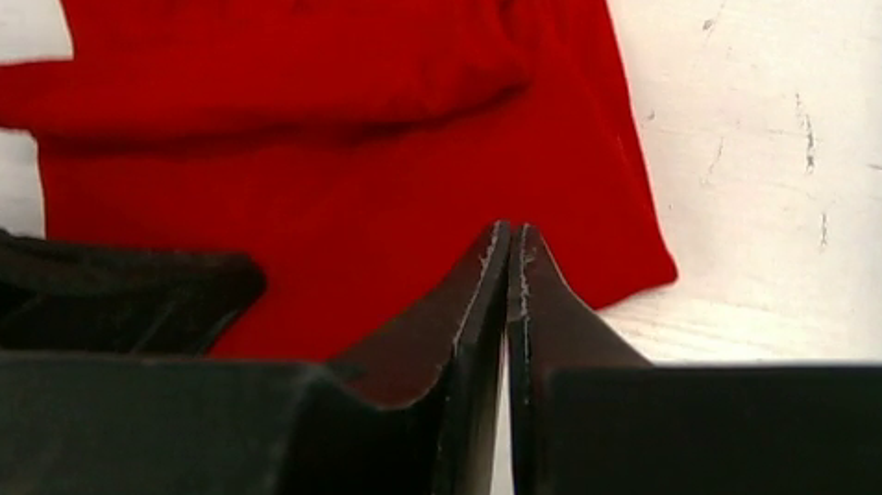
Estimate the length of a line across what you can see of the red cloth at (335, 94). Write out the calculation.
Physical span ≈ 24.2 cm
Endpoints: (40, 154), (612, 38)
Span in the image = √((612 − 40)² + (154 − 38)²) = 584 px
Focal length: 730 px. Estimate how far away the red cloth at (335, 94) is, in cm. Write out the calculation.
Depth = focal length × physical span / span in the image = 730 × 24.2 / 584 = 30.2 cm
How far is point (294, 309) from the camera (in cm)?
27.5
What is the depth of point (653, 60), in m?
0.316
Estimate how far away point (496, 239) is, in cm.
13.4
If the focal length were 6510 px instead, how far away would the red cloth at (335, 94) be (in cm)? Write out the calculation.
Depth = focal length × physical span / span in the image = 6510 × 24.2 / 584 = 269.8 cm
